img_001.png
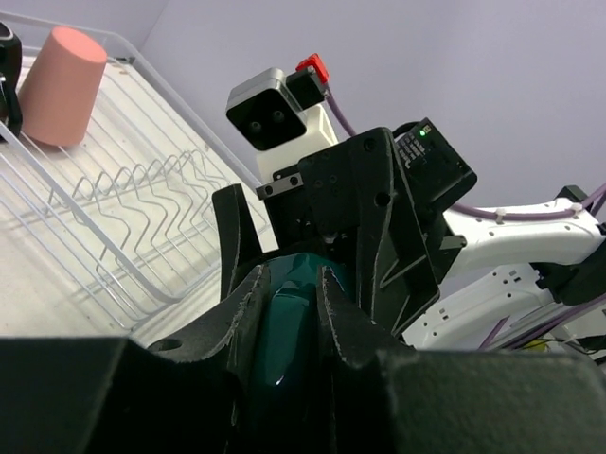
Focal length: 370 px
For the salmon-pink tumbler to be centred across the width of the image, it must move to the right.
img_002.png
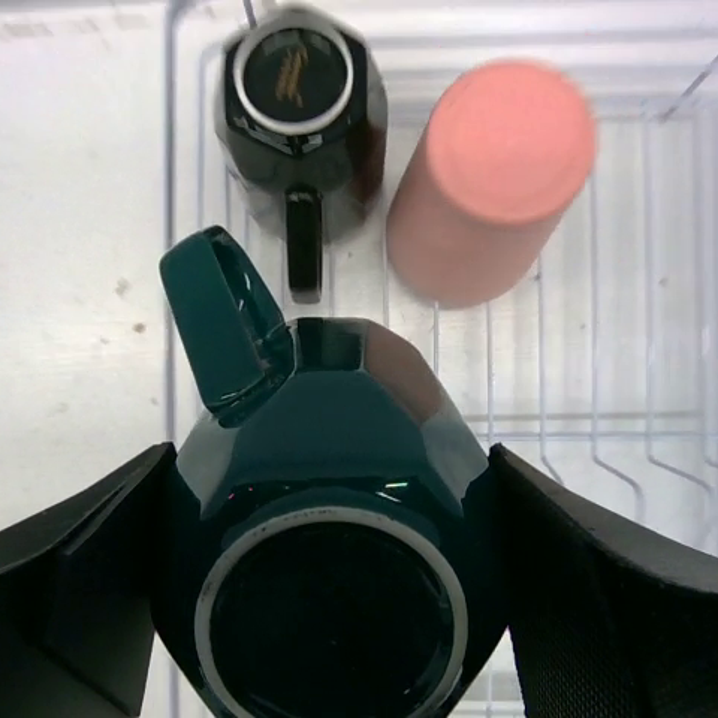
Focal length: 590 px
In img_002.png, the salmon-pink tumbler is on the right.
